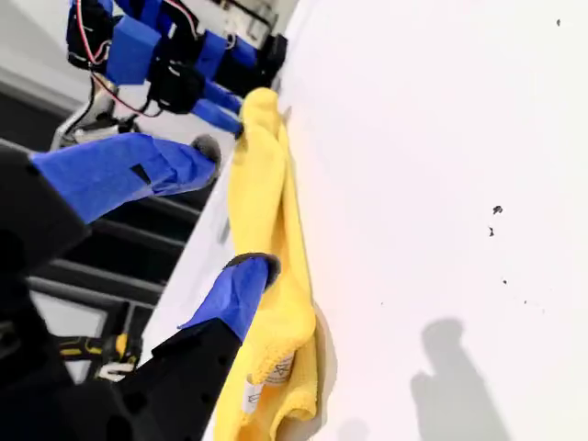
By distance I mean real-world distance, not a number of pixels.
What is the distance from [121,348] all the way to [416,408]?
620 mm

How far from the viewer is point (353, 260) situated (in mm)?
234

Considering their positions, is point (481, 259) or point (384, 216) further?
point (384, 216)

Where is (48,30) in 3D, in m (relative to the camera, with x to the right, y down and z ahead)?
(-0.923, -0.702, 1.540)

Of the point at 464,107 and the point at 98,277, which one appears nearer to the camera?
the point at 464,107

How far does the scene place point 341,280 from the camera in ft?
0.783

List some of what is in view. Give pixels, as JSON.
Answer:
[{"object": "small white tag", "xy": [284, 368]}]

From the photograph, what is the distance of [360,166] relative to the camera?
0.877ft

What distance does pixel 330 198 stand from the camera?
0.290 m

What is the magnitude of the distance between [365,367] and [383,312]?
26 millimetres

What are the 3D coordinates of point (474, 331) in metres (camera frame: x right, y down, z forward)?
(0.063, 0.039, 0.147)

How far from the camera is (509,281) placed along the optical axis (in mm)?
142

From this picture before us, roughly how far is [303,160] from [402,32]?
0.132 meters

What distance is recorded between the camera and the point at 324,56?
0.428 meters

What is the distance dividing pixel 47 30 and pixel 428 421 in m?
1.864

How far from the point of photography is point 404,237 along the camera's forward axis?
0.664ft

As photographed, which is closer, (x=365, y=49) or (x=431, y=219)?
(x=431, y=219)

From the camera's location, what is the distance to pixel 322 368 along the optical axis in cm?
22.3
